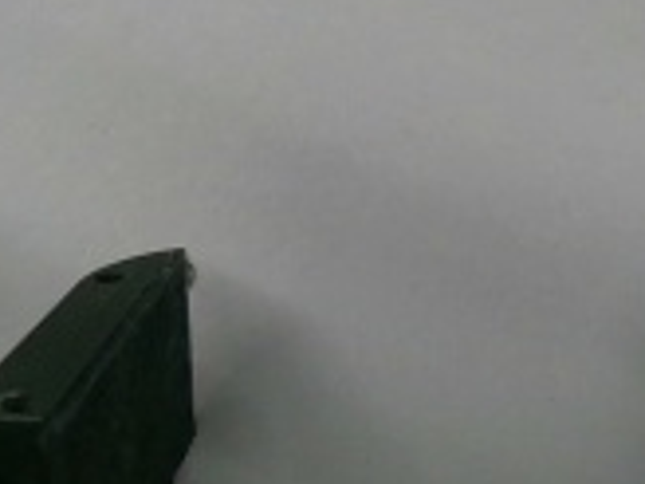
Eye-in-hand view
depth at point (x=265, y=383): 4 inches
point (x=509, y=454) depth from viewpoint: 4 inches
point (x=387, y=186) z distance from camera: 5 inches
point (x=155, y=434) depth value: 3 inches
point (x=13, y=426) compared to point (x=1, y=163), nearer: point (x=13, y=426)
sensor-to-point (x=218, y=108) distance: 5 inches
